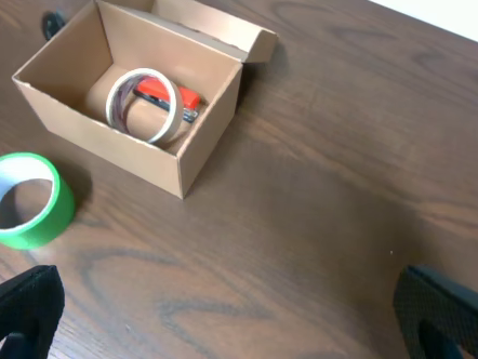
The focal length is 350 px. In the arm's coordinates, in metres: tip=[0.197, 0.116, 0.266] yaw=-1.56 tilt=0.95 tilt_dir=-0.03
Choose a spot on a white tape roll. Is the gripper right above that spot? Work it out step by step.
White tape roll: pixel (141, 72)
Where the gripper would land: (208, 342)
Gap right in the picture ≈ -0.089 m
Gap up in the picture ≈ 0.272 m
Picture right, in the arm's axes = (cos(yaw), sin(yaw)) = (cos(-1.56), sin(-1.56)) = (0.011, -1.000)
Picture up, in the arm's axes = (-sin(yaw), cos(yaw)) = (1.000, 0.011)
Move = gap right × picture right + gap up × picture up = -0.089 × (0.011, -1.000) + 0.272 × (1.000, 0.011) = (0.271, 0.092) m
Goal = tip + move = (0.197, 0.116) + (0.271, 0.092) = (0.468, 0.208) m
Distance to move = √(0.271² + 0.092²) = 0.286 m
Lined up (within 0.02 m)? 0.286 ≥ 0.02, so no
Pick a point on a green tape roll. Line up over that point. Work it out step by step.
Green tape roll: pixel (18, 168)
Where the gripper would land: (208, 342)
Gap right in the picture ≈ -0.208 m
Gap up in the picture ≈ 0.159 m
Picture right, in the arm's axes = (cos(yaw), sin(yaw)) = (cos(-1.56), sin(-1.56)) = (0.011, -1.000)
Picture up, in the arm's axes = (-sin(yaw), cos(yaw)) = (1.000, 0.011)
Move = gap right × picture right + gap up × picture up = -0.208 × (0.011, -1.000) + 0.159 × (1.000, 0.011) = (0.157, 0.210) m
Goal = tip + move = (0.197, 0.116) + (0.157, 0.210) = (0.354, 0.326) m
Distance to move = √(0.157² + 0.210²) = 0.262 m
Lined up to begin with (within 0.02 m)? 0.262 ≥ 0.02, so no
